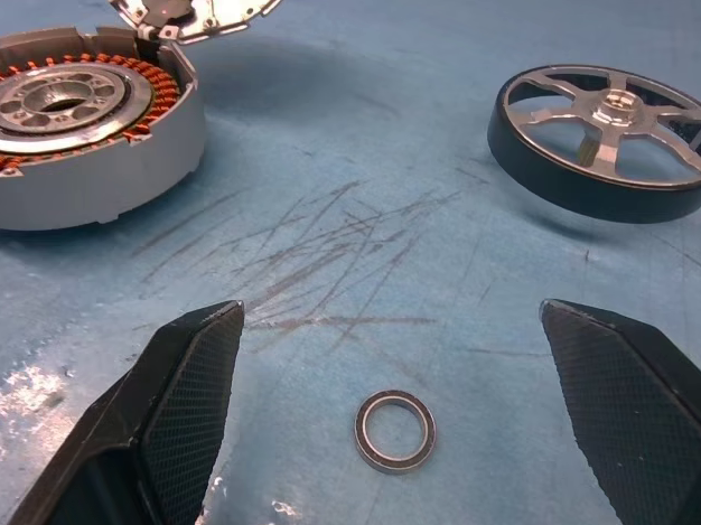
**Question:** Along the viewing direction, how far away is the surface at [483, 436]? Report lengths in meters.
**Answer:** 0.123

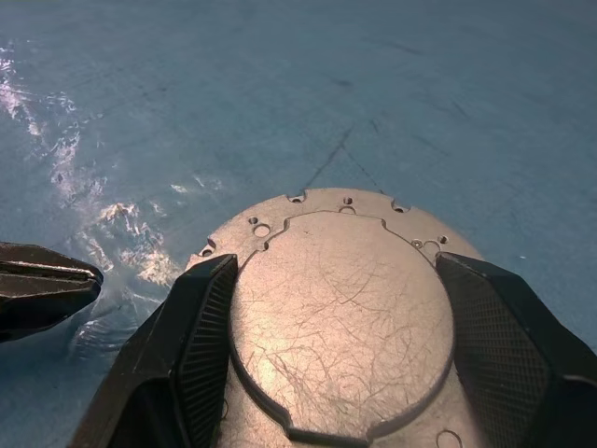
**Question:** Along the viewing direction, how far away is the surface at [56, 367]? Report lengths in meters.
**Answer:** 0.125

